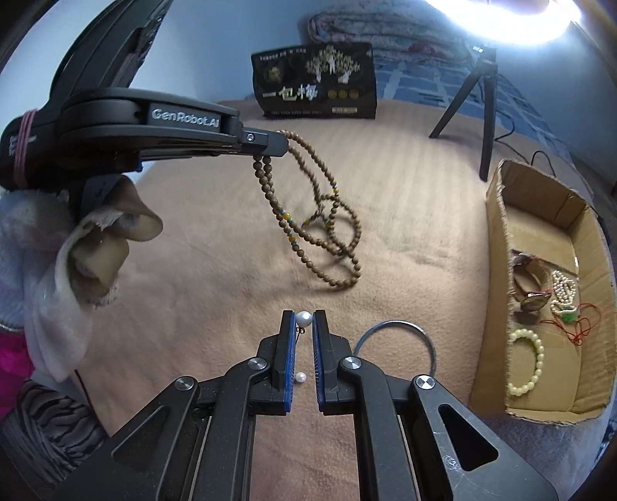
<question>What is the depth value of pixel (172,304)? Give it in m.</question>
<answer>0.239 meters.</answer>
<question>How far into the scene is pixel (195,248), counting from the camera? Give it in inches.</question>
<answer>10.9 inches.</answer>
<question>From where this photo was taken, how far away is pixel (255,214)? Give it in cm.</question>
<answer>28.5 centimeters.</answer>
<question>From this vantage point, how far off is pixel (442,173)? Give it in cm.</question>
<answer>26.8 centimeters.</answer>
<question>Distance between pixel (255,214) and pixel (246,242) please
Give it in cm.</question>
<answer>4.3 centimeters.</answer>
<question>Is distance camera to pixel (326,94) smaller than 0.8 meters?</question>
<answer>Yes.</answer>
